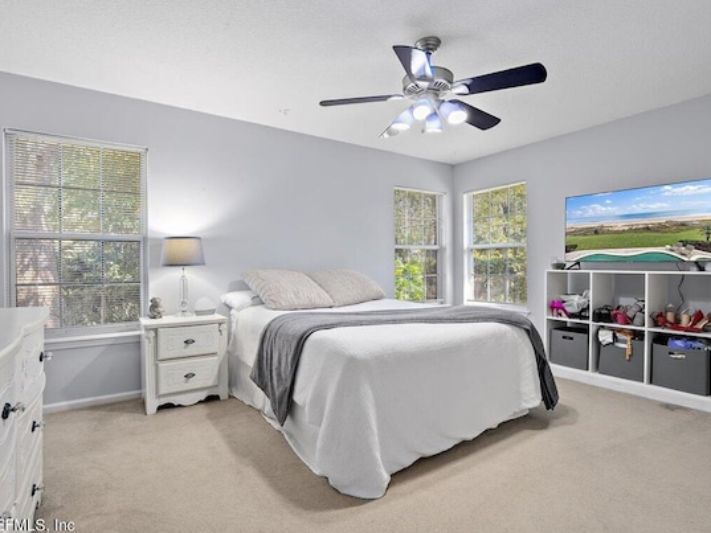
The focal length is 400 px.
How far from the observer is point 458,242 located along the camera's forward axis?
541 cm

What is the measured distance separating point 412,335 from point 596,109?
9.26 ft

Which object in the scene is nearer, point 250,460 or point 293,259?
point 250,460

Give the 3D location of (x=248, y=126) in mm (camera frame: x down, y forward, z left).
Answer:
(-1339, 3836, 1024)

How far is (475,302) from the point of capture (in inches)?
207

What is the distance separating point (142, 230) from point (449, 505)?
9.93 feet

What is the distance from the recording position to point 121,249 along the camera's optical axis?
3288 mm

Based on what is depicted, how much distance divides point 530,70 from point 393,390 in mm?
1769

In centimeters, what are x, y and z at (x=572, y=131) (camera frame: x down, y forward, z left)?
(-139, 414, -223)

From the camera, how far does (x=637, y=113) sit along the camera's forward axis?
365 cm

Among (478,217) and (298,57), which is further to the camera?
(478,217)

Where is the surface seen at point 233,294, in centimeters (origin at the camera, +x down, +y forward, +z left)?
(25, 359, 109)

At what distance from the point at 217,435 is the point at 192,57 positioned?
246 cm

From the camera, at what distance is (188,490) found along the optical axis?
76.7 inches

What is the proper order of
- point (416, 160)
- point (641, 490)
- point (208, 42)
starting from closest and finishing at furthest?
point (641, 490) → point (208, 42) → point (416, 160)

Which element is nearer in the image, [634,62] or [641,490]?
[641,490]

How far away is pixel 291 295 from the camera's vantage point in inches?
133

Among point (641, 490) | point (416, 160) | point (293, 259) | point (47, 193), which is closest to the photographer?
point (641, 490)

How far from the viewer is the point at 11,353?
101 centimetres

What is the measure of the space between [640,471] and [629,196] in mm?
2435

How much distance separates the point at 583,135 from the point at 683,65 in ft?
4.33

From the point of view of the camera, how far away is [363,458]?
74.2 inches

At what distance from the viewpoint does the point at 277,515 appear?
176 cm
